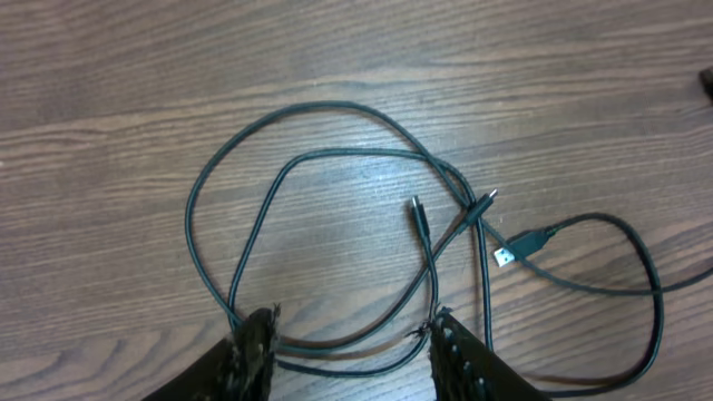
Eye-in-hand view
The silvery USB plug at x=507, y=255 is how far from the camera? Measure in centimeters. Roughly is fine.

approx. 27 cm

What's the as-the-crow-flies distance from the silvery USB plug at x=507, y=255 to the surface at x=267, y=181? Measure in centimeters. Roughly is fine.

approx. 19 cm

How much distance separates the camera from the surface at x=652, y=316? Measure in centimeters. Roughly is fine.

approx. 28 cm

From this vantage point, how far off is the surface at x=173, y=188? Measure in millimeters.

approx. 264 mm

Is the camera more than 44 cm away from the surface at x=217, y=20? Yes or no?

no

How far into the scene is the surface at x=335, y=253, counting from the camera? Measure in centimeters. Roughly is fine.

approx. 27 cm

